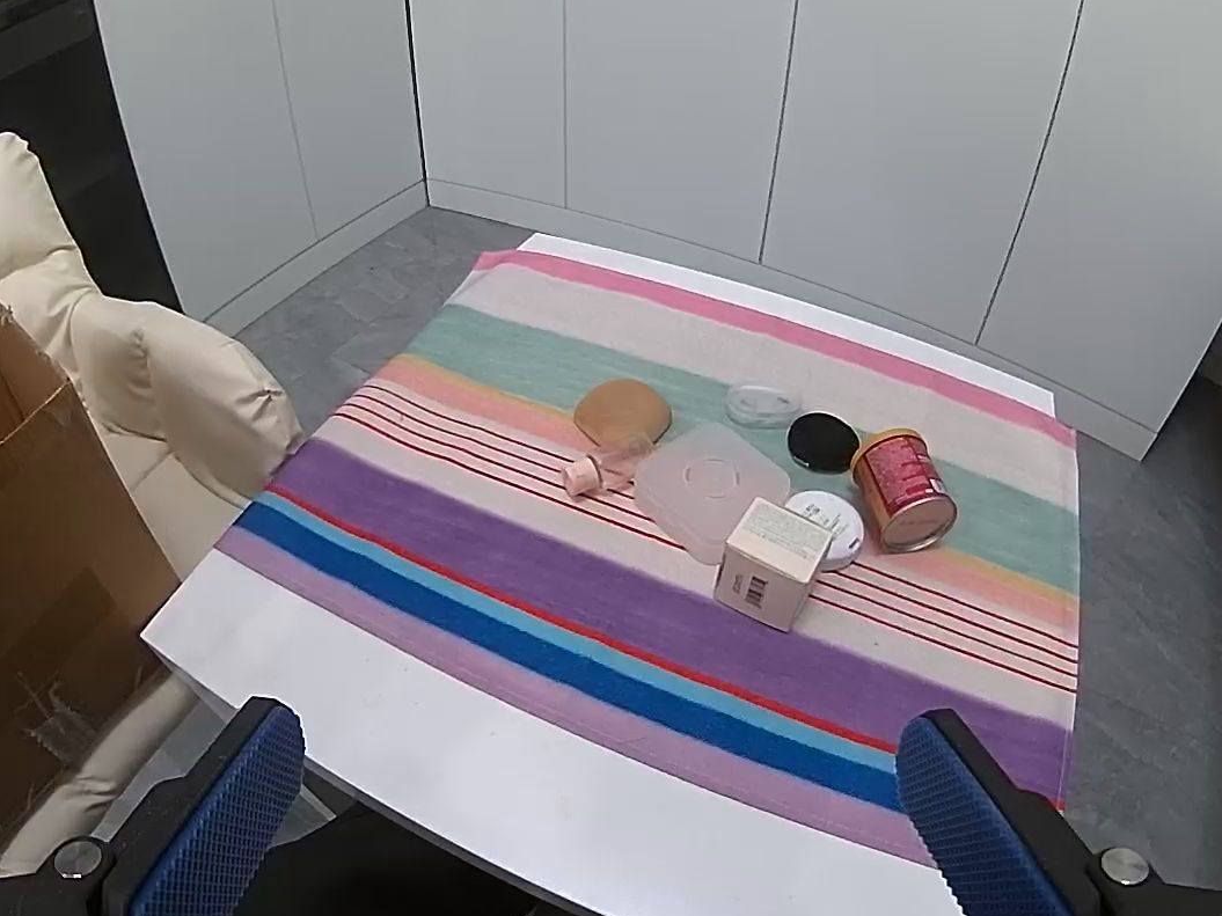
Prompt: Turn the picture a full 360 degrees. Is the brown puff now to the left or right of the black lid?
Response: Left

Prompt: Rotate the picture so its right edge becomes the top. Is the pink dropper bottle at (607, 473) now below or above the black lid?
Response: Below

